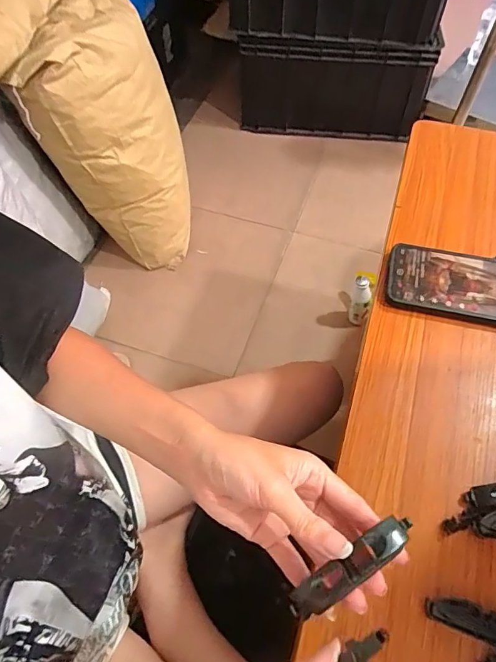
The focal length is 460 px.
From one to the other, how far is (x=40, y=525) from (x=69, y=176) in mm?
949

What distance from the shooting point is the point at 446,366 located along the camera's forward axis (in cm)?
43.7

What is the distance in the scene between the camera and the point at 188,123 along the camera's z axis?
1.655 m

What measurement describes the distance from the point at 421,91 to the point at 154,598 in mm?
1520

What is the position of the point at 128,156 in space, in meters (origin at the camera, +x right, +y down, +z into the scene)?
(-0.275, -0.406, 1.079)

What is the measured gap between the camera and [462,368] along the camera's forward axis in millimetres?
436

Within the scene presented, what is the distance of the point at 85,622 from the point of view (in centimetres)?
42.7

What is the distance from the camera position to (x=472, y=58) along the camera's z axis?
1640mm

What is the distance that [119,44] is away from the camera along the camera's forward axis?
0.998 m

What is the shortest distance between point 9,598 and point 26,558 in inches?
1.14

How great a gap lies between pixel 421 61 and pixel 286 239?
0.673 metres

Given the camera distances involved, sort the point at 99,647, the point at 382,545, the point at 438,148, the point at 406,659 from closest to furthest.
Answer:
the point at 382,545, the point at 406,659, the point at 99,647, the point at 438,148

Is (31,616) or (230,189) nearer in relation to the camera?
(31,616)

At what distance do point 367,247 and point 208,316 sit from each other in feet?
1.780

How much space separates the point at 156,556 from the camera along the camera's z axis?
579 millimetres

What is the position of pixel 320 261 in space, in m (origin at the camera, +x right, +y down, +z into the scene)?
(0.211, -0.199, 1.304)

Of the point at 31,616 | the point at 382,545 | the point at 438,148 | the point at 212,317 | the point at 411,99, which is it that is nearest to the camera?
the point at 382,545

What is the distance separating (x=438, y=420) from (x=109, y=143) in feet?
3.059

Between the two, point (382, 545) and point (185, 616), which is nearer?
point (382, 545)

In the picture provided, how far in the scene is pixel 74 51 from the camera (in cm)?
90.9

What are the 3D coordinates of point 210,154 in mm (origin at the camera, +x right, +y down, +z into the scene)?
(-126, -601, 1567)

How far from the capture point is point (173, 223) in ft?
4.093

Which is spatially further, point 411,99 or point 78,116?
point 411,99
